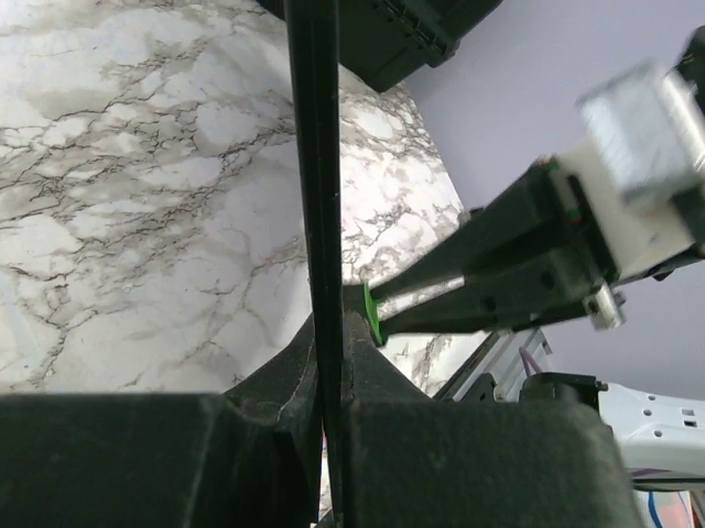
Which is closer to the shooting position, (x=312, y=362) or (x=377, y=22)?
(x=312, y=362)

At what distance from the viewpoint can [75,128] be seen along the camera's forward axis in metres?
0.293

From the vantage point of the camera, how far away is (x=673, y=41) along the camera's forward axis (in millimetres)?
512

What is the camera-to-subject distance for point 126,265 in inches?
11.32

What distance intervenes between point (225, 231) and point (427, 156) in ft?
1.304

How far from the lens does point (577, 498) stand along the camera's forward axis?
31 mm

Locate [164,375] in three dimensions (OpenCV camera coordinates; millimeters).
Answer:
(-125, 70, 282)

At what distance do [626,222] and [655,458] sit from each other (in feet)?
0.955

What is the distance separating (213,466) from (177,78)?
40.4cm

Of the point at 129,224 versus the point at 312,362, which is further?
the point at 129,224

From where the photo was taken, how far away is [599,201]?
6.95 inches

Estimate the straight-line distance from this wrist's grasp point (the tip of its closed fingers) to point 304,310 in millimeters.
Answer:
239

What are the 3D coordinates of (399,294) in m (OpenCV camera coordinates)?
(0.024, 0.013, 0.234)

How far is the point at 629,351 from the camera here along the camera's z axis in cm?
63.7

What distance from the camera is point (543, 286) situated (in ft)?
0.590

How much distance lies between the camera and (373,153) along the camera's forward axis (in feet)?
1.808

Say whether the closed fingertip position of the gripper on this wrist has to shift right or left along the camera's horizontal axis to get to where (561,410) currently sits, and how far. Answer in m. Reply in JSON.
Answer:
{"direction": "right", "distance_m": 0.023}

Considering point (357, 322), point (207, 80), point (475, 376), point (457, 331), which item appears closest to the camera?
point (357, 322)

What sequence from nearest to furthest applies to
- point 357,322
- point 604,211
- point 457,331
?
point 357,322, point 604,211, point 457,331

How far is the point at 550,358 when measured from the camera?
0.711 meters

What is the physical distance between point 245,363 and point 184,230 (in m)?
0.111

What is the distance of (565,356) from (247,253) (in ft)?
1.861

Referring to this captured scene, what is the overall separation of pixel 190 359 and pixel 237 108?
242 millimetres

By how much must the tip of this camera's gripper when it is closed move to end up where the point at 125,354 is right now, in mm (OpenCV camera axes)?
(-138, 35, 119)

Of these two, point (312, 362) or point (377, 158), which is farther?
point (377, 158)

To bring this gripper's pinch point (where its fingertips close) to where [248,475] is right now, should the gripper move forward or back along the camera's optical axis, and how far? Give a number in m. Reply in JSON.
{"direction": "back", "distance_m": 0.100}

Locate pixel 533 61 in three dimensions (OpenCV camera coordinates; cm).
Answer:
(25.1, -29.3, 60.1)
